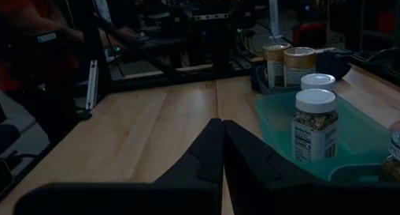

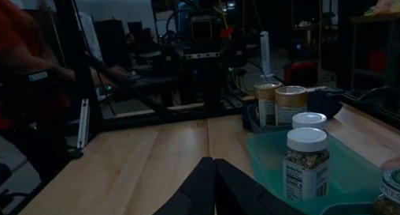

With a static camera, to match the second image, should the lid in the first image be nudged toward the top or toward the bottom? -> toward the bottom
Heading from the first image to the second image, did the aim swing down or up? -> up
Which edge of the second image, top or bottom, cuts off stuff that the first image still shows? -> bottom
